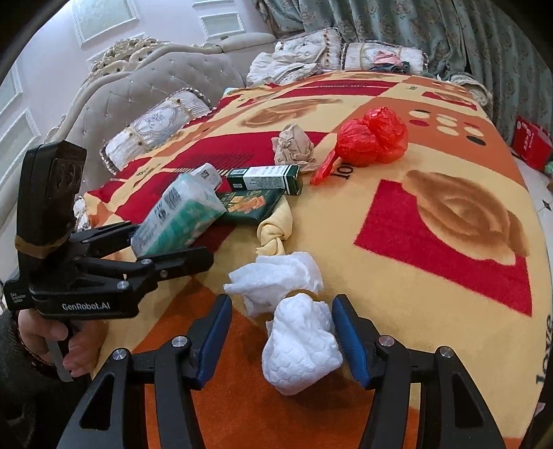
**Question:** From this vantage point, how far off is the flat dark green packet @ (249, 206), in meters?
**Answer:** 0.187 m.

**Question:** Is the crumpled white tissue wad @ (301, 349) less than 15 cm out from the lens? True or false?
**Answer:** True.

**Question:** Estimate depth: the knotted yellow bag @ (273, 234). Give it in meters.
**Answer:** 0.156 m.

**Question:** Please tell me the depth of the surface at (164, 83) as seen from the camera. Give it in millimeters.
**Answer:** 975 mm.

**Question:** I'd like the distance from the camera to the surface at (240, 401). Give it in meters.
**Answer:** 0.090 m.

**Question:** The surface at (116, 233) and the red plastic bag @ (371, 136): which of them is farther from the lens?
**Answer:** The red plastic bag @ (371, 136).

